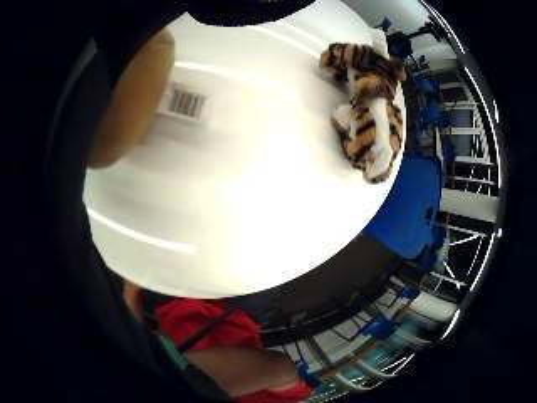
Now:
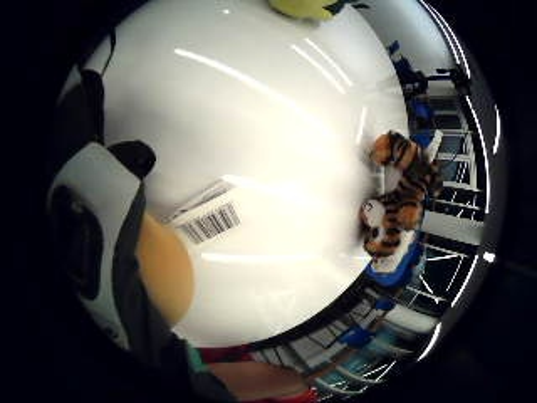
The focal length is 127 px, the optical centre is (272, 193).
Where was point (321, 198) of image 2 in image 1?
[269, 95]
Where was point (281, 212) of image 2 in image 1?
[231, 100]
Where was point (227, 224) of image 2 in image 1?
[193, 107]
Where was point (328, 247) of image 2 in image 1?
[295, 146]
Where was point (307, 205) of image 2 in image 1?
[256, 98]
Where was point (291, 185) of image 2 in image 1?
[237, 84]
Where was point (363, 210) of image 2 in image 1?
[332, 116]
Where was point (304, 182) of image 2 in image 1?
[249, 83]
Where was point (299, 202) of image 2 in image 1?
[247, 95]
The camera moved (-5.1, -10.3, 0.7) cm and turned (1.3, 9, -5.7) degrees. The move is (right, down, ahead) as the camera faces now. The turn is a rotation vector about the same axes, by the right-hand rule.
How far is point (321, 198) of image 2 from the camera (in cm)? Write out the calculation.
In image 1: (269, 95)
Lens distortion: too large to triangulate
Depth by eye ≈ 10.2 cm
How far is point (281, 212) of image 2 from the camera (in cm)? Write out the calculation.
In image 1: (231, 100)
Lens distortion: too large to triangulate
Depth by eye ≈ 8.7 cm
